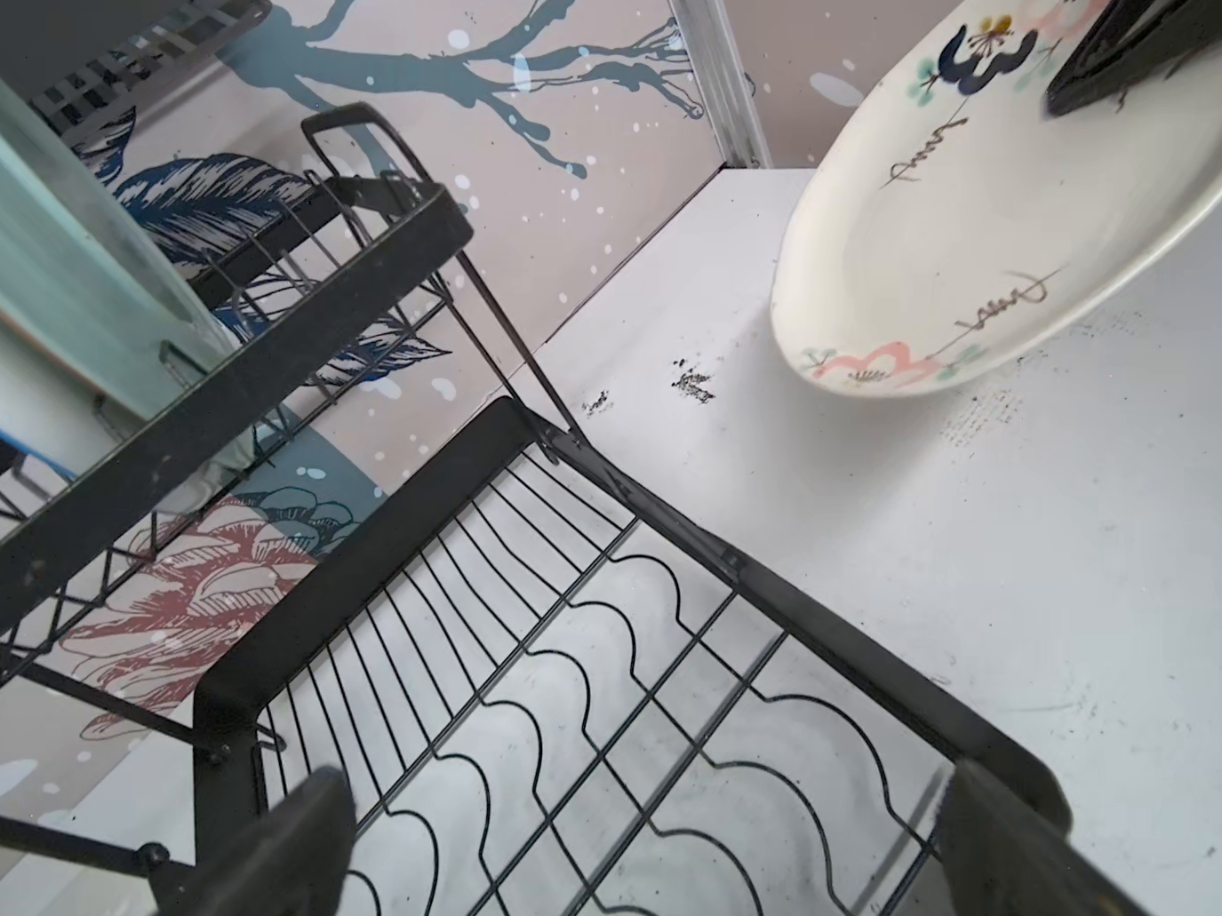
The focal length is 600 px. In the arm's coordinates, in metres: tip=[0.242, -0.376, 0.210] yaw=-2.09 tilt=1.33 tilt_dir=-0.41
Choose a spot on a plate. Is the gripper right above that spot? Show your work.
Plate: at (978, 218)
Going straight down, the gripper lands: below the image
Error right in the image ≈ 0.128 m
Error up in the image ≈ 0.197 m
Image right, in the arm's axes = (cos(yaw), sin(yaw)) = (cos(-2.09), sin(-2.09)) = (-0.496, -0.868)
Image up, in the arm's axes = (-sin(yaw), cos(yaw)) = (0.868, -0.496)
Move = error right · image right + error up · image up = 0.128 · (-0.496, -0.868) + 0.197 · (0.868, -0.496) = (0.108, -0.209) m
Target = tip + move = (0.242, -0.376) + (0.108, -0.209) = (0.350, -0.585) m
Distance to move = √(0.108² + (-0.209)²) = 0.235 m
Lined up (within 0.02 m)? 0.235 ≥ 0.02, so no
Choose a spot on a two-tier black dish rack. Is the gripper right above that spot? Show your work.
Two-tier black dish rack: at (557, 761)
Going straight down, the gripper lands: below the image
Error right in the image ≈ -0.123 m
Error up in the image ≈ 0.090 m
Image right, in the arm's axes = (cos(yaw), sin(yaw)) = (cos(-2.09), sin(-2.09)) = (-0.496, -0.868)
Image up, in the arm's axes = (-sin(yaw), cos(yaw)) = (0.868, -0.496)
Move = error right · image right + error up · image up = -0.123 · (-0.496, -0.868) + 0.090 · (0.868, -0.496) = (0.139, 0.062) m
Target = tip + move = (0.242, -0.376) + (0.139, 0.062) = (0.381, -0.314) m
Distance to move = √(0.139² + 0.062²) = 0.152 m
Lined up (within 0.02 m)? 0.152 ≥ 0.02, so no
